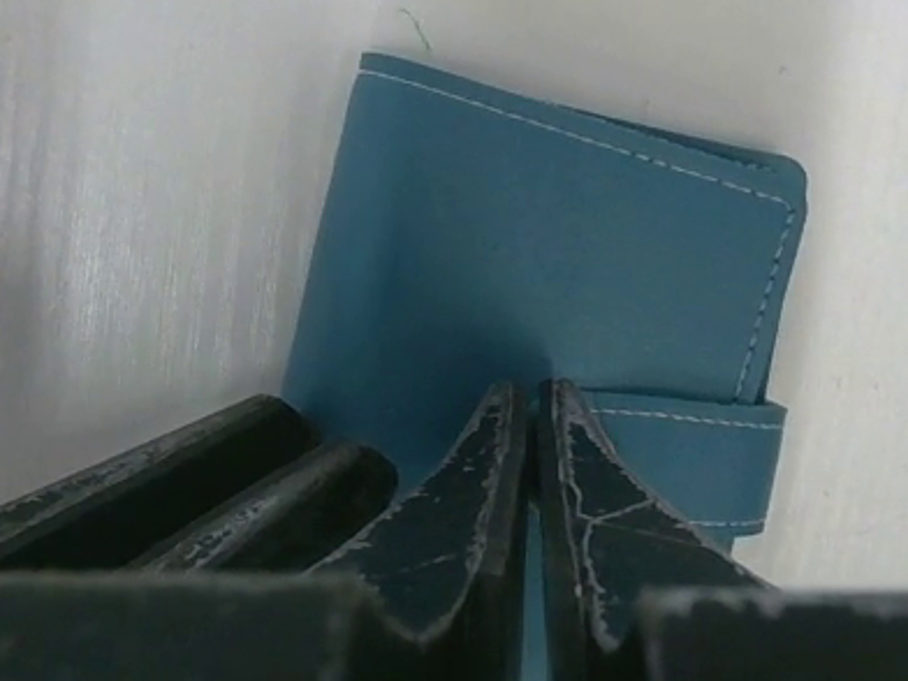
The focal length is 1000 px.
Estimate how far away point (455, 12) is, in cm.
15.8
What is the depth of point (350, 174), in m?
0.15
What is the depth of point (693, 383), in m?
0.17
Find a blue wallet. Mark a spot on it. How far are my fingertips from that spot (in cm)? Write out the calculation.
Where the fingertips would meet: at (528, 399), depth ≈ 15.0 cm
Blue wallet: at (561, 242), depth ≈ 15.8 cm
Forward = object depth - fingertip depth = 15.8 - 15.0 = 0.8 cm
Right of the fingertips ≈ 0.5 cm
Down from the fingertips ≈ -2.4 cm
Distance = √(forward² + right² + down²) = √(0.8² + 0.5² + (-2.4)²) = 2.6 cm
